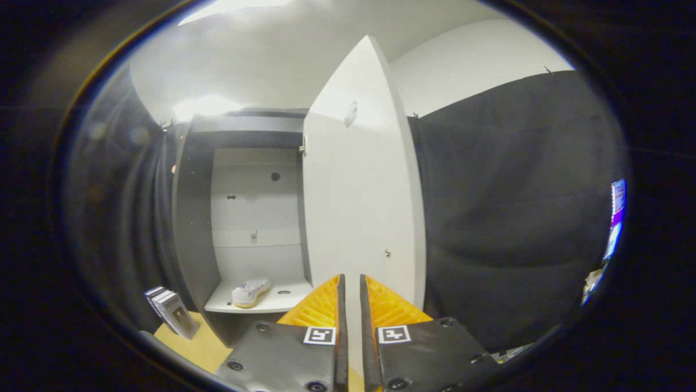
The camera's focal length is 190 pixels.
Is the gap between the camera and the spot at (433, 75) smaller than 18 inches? No
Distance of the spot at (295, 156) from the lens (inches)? About 30.7 inches
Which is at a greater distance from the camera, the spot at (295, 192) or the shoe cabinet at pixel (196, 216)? The spot at (295, 192)
